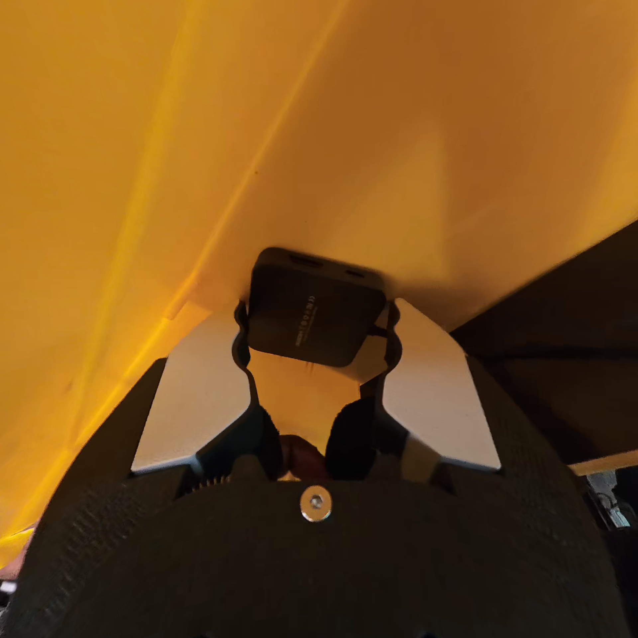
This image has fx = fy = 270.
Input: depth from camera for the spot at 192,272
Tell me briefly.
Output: It's roughly 0.130m from the lens.
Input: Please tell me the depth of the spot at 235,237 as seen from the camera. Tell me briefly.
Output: The spot at 235,237 sits about 0.119m away.
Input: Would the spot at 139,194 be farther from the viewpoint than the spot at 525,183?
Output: No
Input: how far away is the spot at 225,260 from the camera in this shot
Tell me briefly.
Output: It's 0.127m away.
